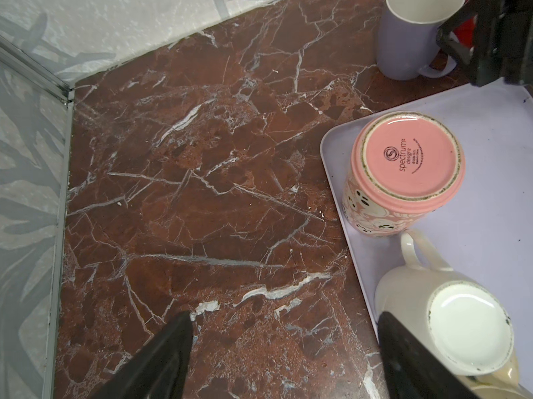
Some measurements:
[request] Does dragging the lilac mug at (404, 45) rightward take it away from the middle of the image?
[reply] yes
[request] Which gripper side, left or right, should face away from the lilac mug at (404, 45) for a sideways push, as the camera sees it?
[reply] left
[request] Sweeping your eyes across from the left edge, would the tray at (522, 173) be seen after or before the midpoint?
[reply] after
